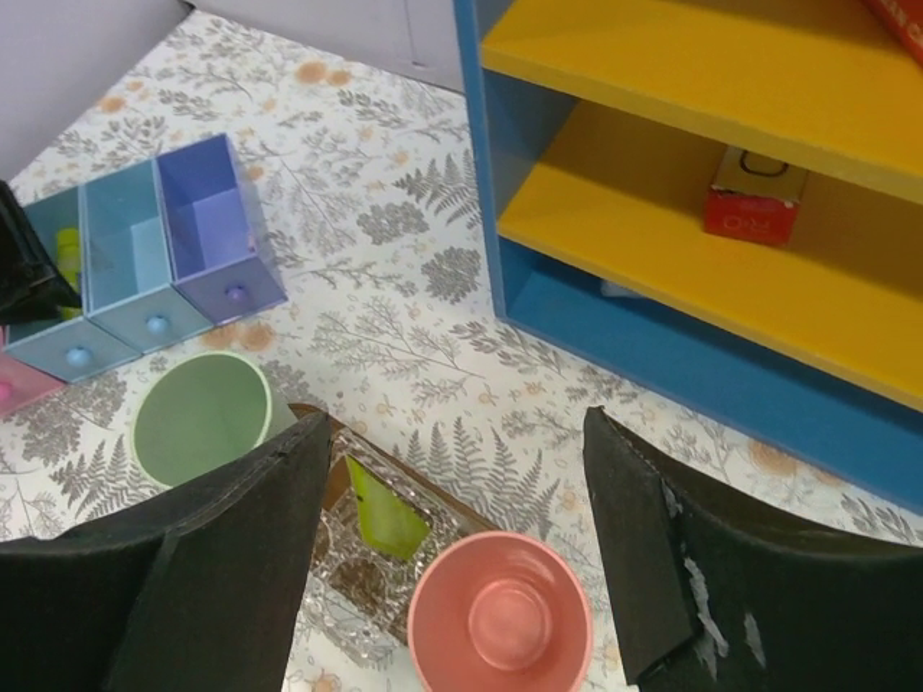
Which way to the pink cup at column 501, row 620 from the tool tip, left or right? Right
For the next grasp on the green cup at column 212, row 410, shift left or shift right? Left
Report the distance the pink cup at column 501, row 620 lies ahead of the fingertips along the gripper's heading. About 2.5 centimeters
Forward gap along the gripper's pointing direction between gripper tips and the green cup at column 212, row 410? About 13.8 centimeters
